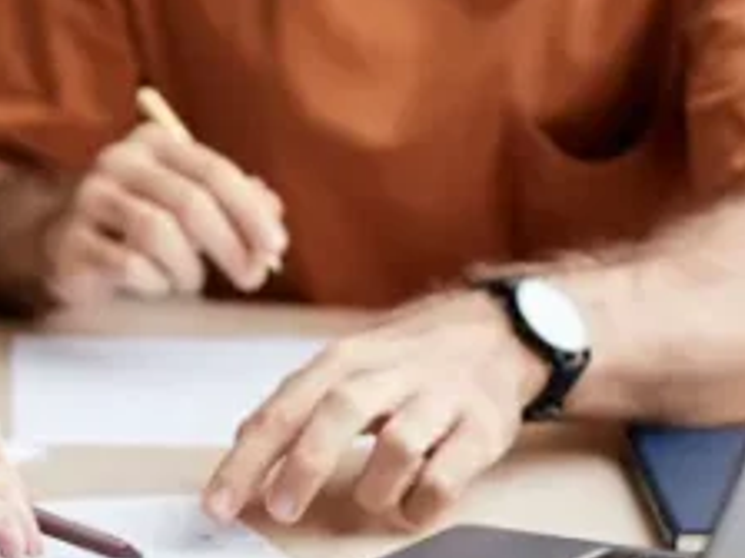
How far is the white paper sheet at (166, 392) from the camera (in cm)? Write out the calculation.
Endpoints: (11, 351), (318, 351)
Physical size ≈ 13.9 cm
Size in pixels = 318 - 11 = 307 px
Focal length ≈ 5840 px
Depth = focal length * physical size / size in pixels = 5840 * 13.9 / 307 = 264.4 cm
